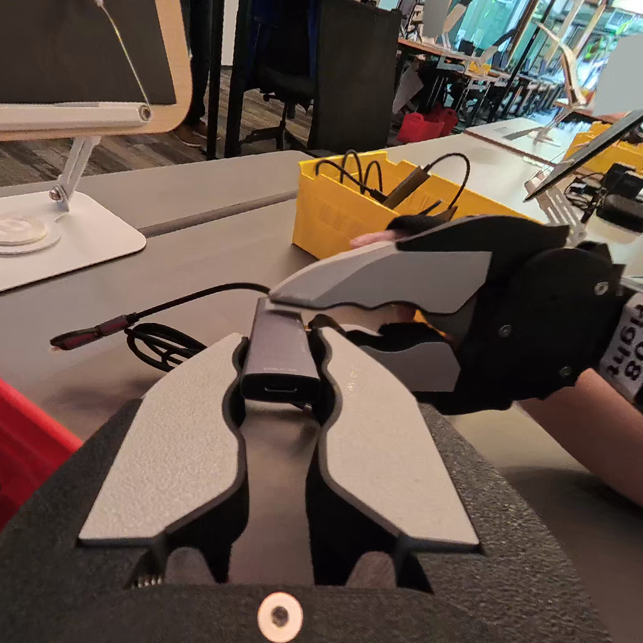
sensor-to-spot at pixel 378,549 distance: 6.2 centimeters
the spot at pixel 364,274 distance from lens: 15.6 centimeters
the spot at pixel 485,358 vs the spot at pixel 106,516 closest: the spot at pixel 106,516
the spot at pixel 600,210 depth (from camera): 125.6 centimeters
